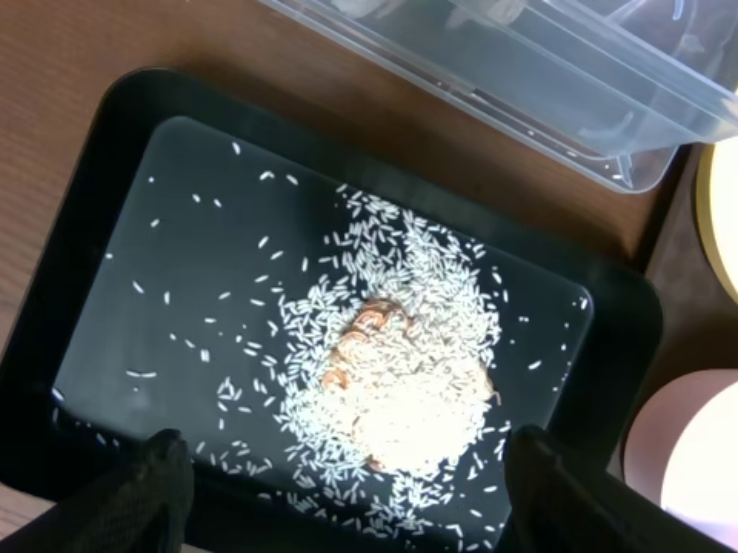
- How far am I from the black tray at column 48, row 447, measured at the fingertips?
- The gap is 8.1in.
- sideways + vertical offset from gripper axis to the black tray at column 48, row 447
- You'd move 5.6in left and 4.2in down.
